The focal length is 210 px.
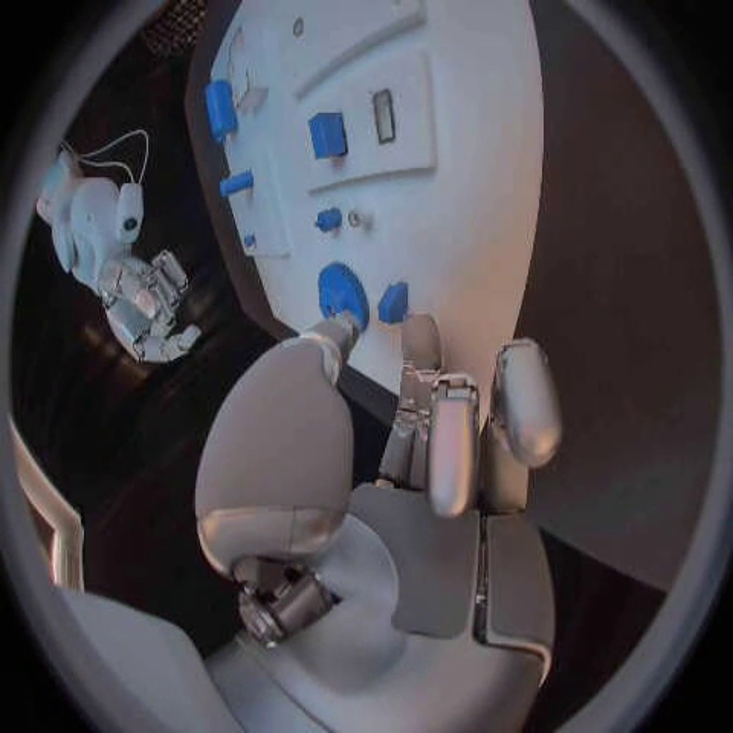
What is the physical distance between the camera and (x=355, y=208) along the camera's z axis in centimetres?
13.8

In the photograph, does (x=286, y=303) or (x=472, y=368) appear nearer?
(x=472, y=368)

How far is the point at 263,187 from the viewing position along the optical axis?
0.188m

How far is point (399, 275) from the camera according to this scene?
146mm

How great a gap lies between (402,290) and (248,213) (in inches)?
10.14

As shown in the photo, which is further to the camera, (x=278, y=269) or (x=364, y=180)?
(x=278, y=269)

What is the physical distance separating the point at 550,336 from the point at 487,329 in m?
0.040

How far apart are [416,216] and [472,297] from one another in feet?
0.172

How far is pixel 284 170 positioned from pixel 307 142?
47 mm

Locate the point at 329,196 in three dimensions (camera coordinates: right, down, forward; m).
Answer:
(-0.034, -0.111, 0.146)

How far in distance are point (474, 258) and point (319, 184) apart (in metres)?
0.122

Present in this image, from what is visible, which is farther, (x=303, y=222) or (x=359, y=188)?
(x=303, y=222)

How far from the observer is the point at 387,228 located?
13.0 cm

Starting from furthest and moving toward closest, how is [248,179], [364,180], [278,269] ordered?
[278,269]
[248,179]
[364,180]

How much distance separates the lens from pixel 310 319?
28.4 cm

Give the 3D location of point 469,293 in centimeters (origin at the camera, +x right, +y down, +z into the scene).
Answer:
(6.1, -3.6, 11.7)

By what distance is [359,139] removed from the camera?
9.8 centimetres

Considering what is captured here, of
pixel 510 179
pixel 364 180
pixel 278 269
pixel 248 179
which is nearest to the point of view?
pixel 510 179

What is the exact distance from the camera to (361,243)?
153mm

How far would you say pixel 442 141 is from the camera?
77 mm

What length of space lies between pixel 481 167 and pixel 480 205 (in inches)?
0.63

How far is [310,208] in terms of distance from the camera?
0.544ft

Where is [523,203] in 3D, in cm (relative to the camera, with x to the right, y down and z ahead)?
(7.2, -6.2, 7.1)
